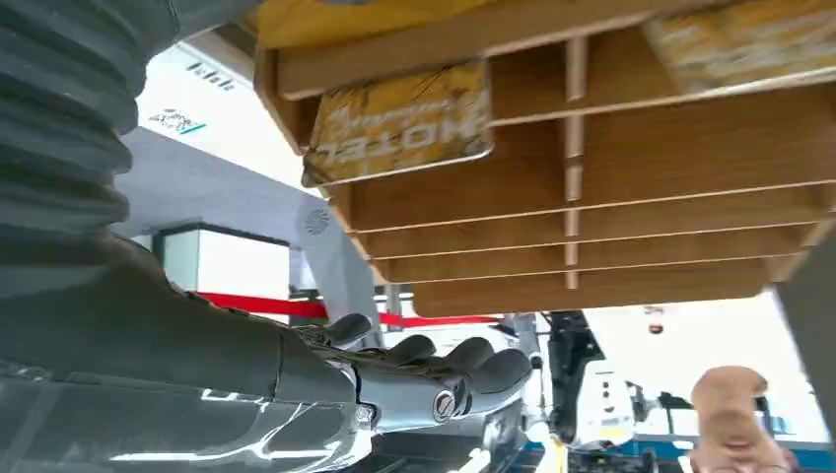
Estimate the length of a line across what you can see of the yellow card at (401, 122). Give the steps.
True size ≈ 5.4 cm
Opposite edges: (311, 139), (491, 106)
Size in the image = √((491 − 311)² + (139 − 106)²) = 183 px
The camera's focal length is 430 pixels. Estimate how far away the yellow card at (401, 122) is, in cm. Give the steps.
Distance from the camera = focal length × true size ÷ size in the image = 430 × 5.4 ÷ 183 = 12.7 cm
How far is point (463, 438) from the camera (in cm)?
697.5
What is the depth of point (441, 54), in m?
0.127
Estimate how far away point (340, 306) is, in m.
1.414
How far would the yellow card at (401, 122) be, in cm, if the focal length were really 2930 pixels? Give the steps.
Distance from the camera = focal length × true size ÷ size in the image = 2930 × 5.4 ÷ 183 = 86.5 cm
